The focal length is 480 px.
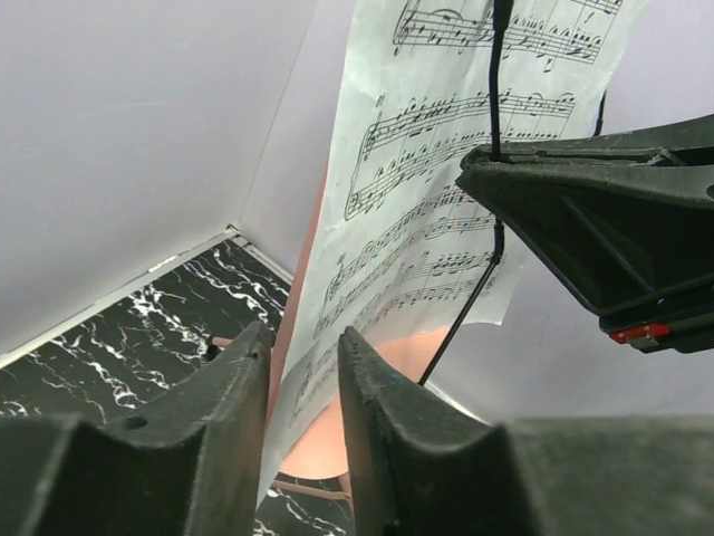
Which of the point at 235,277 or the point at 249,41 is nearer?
the point at 249,41

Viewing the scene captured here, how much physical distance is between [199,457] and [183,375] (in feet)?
2.247

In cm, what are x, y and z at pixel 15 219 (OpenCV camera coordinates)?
(-38.1, -5.4, 50.0)

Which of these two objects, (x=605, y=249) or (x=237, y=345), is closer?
(x=237, y=345)

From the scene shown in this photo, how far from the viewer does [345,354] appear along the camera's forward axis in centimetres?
11.8

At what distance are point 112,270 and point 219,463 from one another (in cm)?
73.9

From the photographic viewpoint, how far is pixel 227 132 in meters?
0.771

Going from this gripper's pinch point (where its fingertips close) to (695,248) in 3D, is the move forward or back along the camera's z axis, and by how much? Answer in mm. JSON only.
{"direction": "forward", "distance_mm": 28}

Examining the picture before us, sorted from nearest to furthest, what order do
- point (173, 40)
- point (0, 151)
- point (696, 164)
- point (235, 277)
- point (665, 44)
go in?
point (696, 164) < point (0, 151) < point (173, 40) < point (665, 44) < point (235, 277)

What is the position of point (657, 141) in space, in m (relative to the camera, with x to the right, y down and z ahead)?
(0.103, -0.044, 0.177)

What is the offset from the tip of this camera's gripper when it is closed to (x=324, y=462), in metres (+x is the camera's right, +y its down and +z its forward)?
(0.004, 0.060, 0.046)

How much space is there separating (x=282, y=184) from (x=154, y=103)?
0.354 metres

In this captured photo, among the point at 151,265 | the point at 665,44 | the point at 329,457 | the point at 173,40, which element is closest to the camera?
the point at 329,457

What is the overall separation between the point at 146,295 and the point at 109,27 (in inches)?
16.44

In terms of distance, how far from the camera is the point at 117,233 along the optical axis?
67.2 cm

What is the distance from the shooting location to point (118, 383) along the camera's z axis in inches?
24.85

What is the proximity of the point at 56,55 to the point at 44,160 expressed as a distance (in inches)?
4.50

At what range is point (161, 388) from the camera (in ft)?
2.145

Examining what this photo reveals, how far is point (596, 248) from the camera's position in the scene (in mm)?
193

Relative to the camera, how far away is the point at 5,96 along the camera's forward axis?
1.362 feet

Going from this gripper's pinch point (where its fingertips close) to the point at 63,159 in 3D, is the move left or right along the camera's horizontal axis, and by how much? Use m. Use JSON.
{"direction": "left", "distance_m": 0.315}

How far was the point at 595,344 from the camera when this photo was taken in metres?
0.778

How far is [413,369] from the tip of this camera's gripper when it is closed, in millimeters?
115

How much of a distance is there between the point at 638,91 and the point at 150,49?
1.962 ft

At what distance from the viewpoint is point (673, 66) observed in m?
0.613

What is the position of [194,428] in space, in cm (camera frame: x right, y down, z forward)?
(-2.3, 2.3, 6.7)

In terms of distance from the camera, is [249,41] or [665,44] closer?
[665,44]
